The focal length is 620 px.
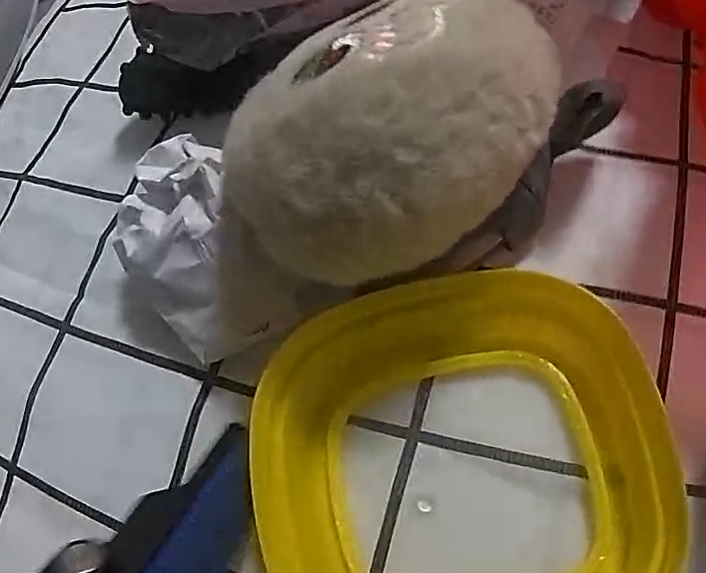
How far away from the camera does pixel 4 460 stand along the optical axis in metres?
0.135

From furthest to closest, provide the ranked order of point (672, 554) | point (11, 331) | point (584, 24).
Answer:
1. point (11, 331)
2. point (584, 24)
3. point (672, 554)

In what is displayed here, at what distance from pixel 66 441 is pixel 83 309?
0.034 meters

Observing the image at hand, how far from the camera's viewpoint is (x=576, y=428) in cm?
11.0

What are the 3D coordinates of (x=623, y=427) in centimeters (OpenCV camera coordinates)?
(4.8, 2.6, 10.1)

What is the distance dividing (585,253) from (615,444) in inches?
1.74

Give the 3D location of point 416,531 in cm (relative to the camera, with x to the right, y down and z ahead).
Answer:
(1.1, 4.6, 10.9)

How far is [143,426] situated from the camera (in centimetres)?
13.1

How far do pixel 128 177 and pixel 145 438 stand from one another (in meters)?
0.075

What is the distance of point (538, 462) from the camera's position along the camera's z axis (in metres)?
0.110

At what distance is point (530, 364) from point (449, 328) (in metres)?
0.018

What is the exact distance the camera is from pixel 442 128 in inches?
3.37

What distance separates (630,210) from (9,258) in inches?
6.72

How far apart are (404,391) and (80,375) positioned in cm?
8.0

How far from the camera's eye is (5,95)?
0.203 metres

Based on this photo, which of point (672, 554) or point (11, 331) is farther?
point (11, 331)

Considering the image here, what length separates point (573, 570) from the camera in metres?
0.099

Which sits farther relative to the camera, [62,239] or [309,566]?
[62,239]

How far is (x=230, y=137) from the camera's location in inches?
4.27

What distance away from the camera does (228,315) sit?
4.86 inches

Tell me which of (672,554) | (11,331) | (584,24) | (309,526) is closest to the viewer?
(672,554)

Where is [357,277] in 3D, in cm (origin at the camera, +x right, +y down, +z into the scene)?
(0.1, -0.2, 10.3)

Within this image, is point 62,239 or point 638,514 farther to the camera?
point 62,239
